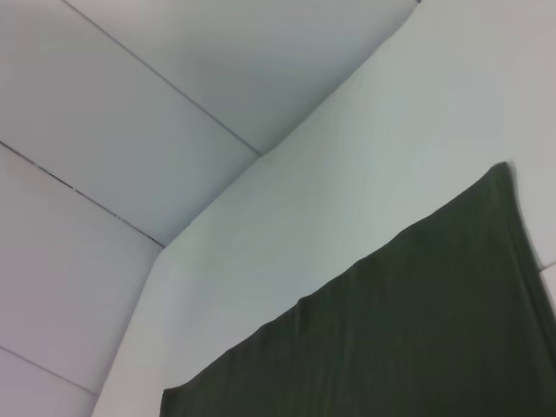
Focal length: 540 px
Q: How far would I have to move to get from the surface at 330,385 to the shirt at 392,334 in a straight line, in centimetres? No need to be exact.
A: Approx. 7 cm
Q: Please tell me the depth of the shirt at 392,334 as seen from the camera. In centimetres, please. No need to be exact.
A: Approx. 44 cm
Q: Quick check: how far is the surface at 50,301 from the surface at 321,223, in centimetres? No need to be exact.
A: Approx. 64 cm
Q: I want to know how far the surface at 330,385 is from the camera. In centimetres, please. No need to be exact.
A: Approx. 47 cm
